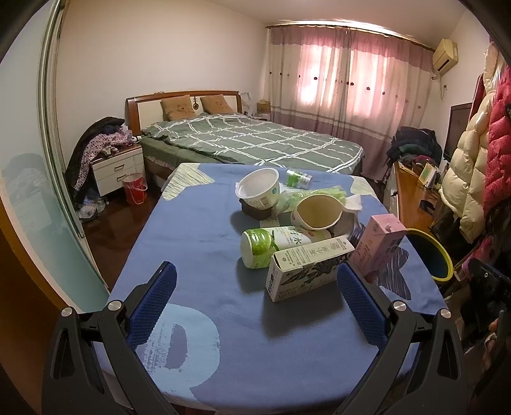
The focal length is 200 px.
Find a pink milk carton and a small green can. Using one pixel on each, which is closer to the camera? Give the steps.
Pink milk carton: pixel (378, 245), depth ~ 21.5 cm
Small green can: pixel (299, 178), depth ~ 49.9 cm
Comparison: 21.5 < 49.9
Closer to the camera: pink milk carton
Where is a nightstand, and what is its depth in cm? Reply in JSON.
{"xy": [118, 169], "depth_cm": 159.7}
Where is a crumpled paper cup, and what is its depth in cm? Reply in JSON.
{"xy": [319, 212], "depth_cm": 32.4}
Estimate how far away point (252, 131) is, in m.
2.06
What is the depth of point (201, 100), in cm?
240.5
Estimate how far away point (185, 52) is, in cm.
188.0
